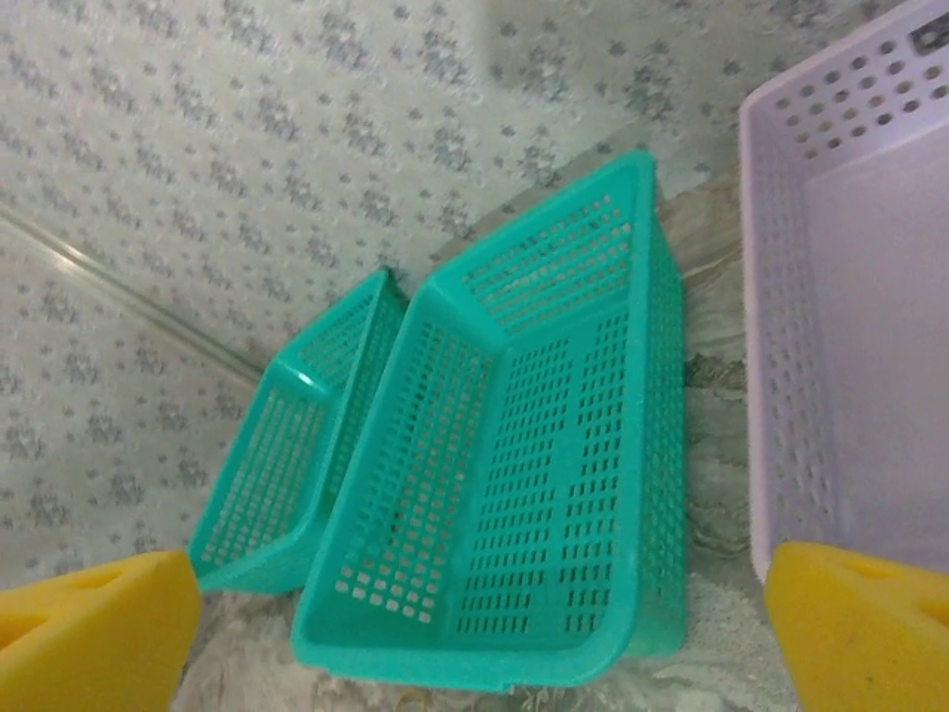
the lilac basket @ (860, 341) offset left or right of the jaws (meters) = 0.215 right
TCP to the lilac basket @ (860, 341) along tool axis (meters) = 0.225
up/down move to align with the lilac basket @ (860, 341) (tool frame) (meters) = 0.058 down
